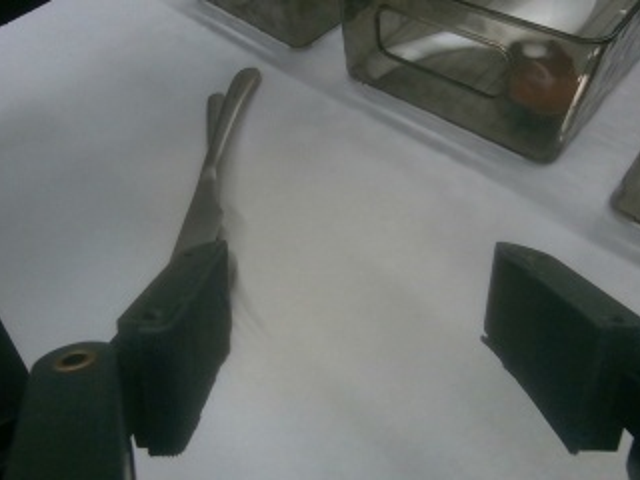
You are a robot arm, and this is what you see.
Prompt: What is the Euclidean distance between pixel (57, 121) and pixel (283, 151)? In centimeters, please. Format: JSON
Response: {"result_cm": 18.6}

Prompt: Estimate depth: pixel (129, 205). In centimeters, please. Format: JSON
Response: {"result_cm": 27.2}

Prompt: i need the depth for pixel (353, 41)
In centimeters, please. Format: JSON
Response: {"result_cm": 27.6}

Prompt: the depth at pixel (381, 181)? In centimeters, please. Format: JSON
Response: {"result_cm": 25.2}

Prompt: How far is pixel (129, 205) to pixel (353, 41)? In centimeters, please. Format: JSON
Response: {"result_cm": 17.5}

